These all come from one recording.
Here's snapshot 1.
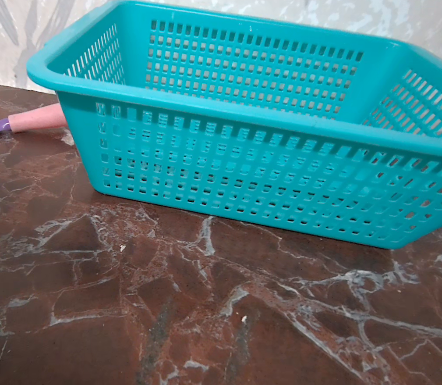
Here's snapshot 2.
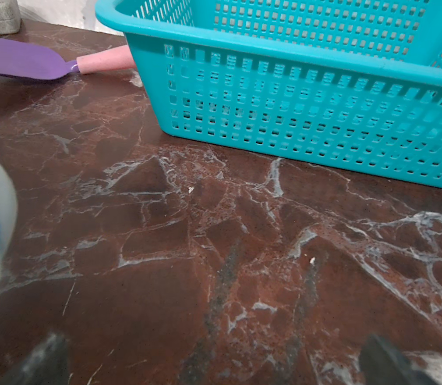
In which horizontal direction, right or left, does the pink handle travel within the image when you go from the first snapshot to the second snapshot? Right.
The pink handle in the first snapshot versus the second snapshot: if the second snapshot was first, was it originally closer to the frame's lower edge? No.
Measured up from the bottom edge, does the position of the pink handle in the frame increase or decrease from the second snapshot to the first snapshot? Decrease.
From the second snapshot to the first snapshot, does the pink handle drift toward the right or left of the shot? Left.
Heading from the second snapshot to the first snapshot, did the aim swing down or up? Up.
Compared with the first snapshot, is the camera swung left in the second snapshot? Yes.
